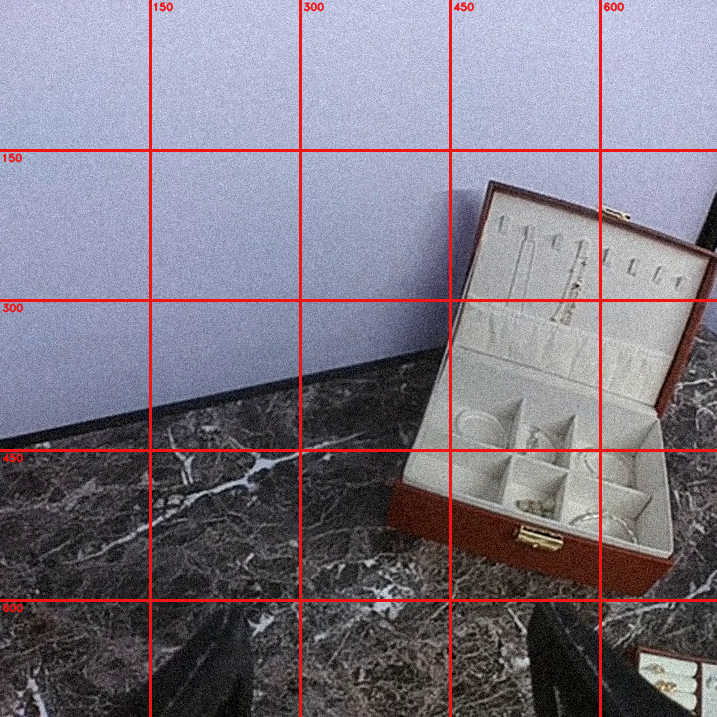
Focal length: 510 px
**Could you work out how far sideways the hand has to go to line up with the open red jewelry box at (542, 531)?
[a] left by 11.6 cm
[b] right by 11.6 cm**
b

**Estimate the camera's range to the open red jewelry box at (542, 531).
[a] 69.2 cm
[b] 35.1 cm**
b

